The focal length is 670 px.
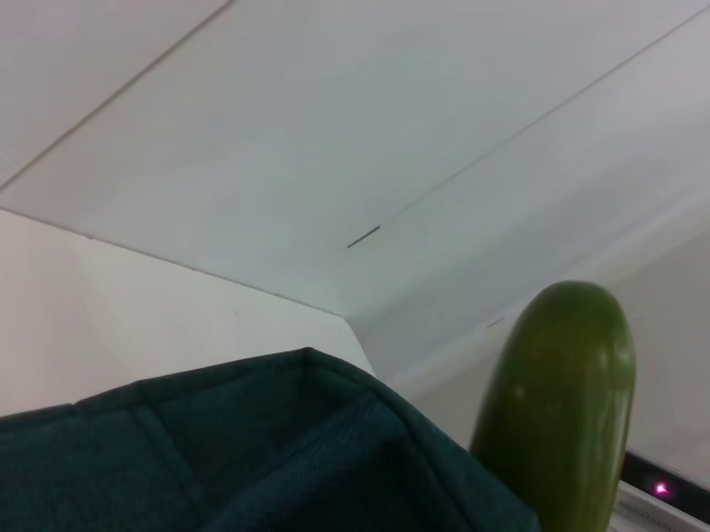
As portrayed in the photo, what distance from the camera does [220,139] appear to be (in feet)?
1.568

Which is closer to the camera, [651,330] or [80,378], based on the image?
[80,378]

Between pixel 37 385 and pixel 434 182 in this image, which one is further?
pixel 434 182

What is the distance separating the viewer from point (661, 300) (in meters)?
1.416

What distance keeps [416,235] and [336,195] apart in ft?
0.617

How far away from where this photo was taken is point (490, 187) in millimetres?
748

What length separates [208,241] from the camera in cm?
60.1

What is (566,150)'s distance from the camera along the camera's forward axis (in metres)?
0.740

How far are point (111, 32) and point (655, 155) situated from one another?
0.728 metres

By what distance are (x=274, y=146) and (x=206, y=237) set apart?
0.409 ft

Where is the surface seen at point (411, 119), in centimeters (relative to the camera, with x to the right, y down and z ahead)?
(5.1, -12.3, 55.5)

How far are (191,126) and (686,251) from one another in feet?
4.100

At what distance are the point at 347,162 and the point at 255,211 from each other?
0.296 feet

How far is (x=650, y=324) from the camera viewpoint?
55.82 inches

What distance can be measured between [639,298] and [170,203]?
118.0 centimetres

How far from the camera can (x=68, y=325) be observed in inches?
17.51

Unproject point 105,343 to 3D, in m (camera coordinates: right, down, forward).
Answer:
(-0.167, 0.051, 0.470)

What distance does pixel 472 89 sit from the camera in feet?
1.812

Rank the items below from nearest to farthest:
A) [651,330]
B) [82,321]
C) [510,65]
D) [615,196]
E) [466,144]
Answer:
[82,321] → [510,65] → [466,144] → [615,196] → [651,330]

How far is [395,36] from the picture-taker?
1.496ft

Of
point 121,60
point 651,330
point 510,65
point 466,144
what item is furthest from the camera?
point 651,330

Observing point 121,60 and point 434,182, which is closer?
point 121,60

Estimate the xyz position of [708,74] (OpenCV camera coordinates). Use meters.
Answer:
(0.379, -0.205, 0.719)
